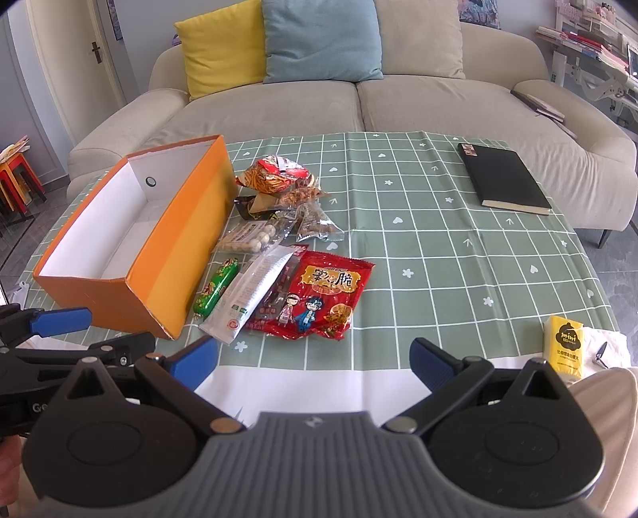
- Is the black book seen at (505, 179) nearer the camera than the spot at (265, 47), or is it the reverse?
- I'd say the black book seen at (505, 179).
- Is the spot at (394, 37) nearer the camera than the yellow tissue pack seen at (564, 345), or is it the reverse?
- I'd say the yellow tissue pack seen at (564, 345).
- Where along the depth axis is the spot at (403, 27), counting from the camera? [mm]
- The spot at (403, 27) sits about 815mm away.
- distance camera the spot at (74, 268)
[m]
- I'd estimate 0.349m.
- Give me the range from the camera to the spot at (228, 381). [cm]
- Looks like 28.4cm.
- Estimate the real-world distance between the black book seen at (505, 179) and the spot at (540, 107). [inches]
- roughly 24.9in
